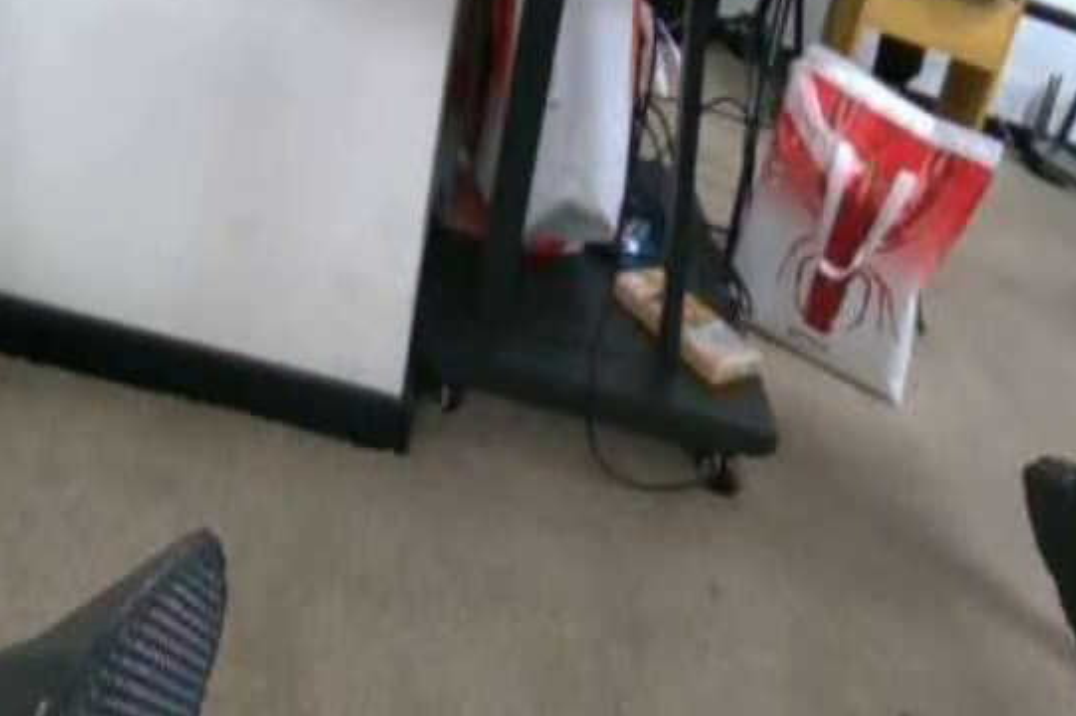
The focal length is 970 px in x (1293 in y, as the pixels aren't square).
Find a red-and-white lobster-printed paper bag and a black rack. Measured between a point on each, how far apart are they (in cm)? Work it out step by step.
Red-and-white lobster-printed paper bag: pixel (872, 185), depth ≈ 133.0 cm
Black rack: pixel (520, 329), depth ≈ 109.9 cm
Difference across the image ≈ 50.9 cm
Depth difference = 133.0 − 109.9 = 23.1 cm
Total distance = √(difference across the image² + depth difference²) = √(50.9² + 23.1²) = 55.9 cm
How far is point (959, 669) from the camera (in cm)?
101.0
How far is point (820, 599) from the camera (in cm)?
102.8
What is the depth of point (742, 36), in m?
2.843
